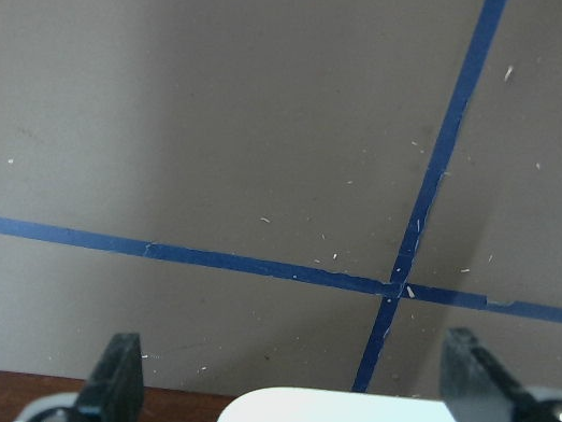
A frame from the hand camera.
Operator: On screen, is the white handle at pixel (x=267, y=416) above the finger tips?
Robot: No.
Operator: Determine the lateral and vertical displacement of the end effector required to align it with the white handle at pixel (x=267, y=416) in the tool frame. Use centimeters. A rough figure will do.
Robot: Move the gripper 1 centimeter left and 4 centimeters down.
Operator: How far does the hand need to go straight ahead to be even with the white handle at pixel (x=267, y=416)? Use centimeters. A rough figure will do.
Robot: 2 centimeters from the fingertips.
